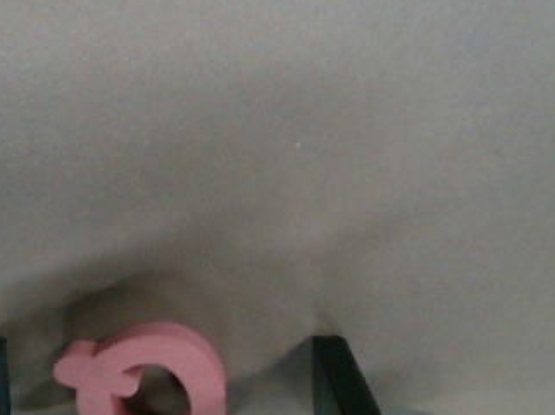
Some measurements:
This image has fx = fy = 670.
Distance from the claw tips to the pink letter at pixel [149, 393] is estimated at 1.3 centimeters.
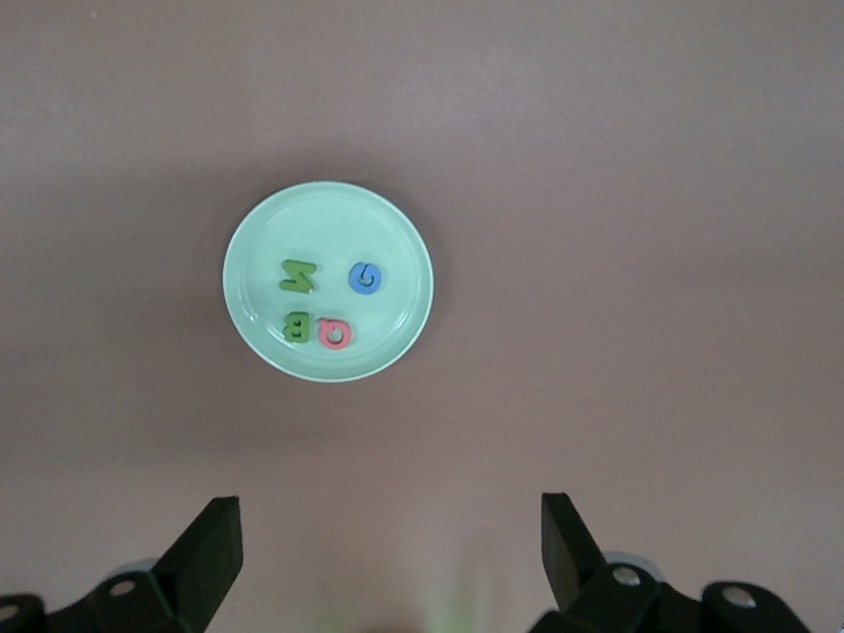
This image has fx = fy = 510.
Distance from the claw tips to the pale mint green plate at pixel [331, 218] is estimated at 36.5 centimeters.
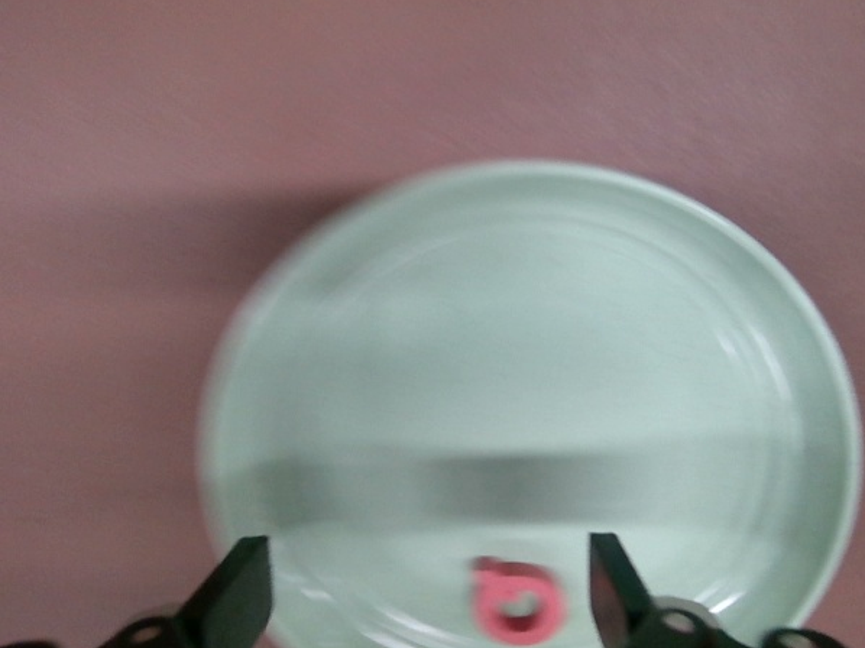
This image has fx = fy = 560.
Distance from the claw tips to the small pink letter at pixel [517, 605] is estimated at 6.1 centimeters.
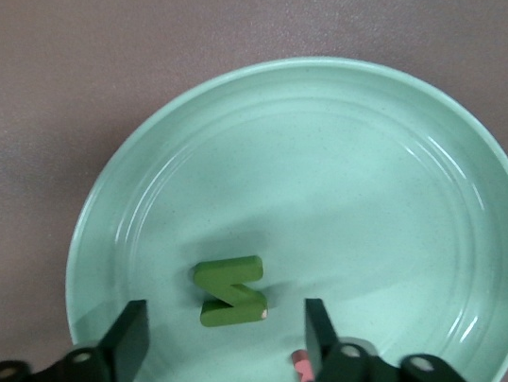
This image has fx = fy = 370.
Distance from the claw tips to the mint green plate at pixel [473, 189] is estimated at 12.2 centimeters.
